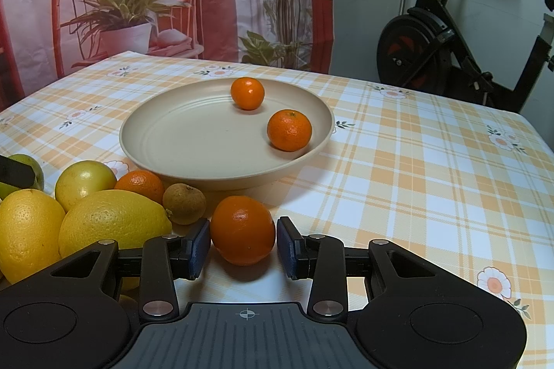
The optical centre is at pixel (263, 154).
### What are the camera-frame x, y, z coordinates of the large lemon, in cm? The axes are x right, y up, z backward.
(-6.1, -3.1, -12.4)

